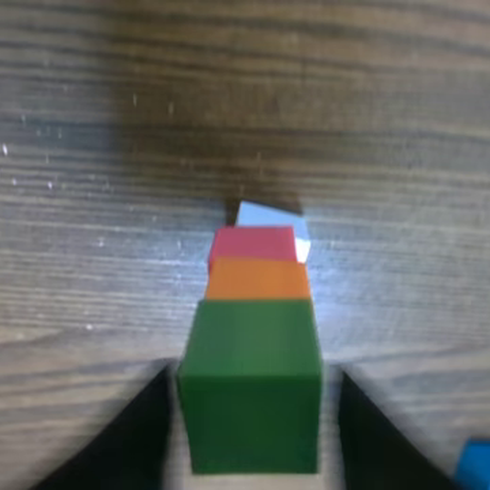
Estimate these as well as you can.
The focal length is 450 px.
Point to the green cube. Return JSON. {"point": [251, 368]}
Find an orange cube and give the pixel. Return JSON. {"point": [256, 279]}
Find a red cube. Give the pixel, then the depth in centimeters. Return JSON. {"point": [253, 248], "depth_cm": 13.2}
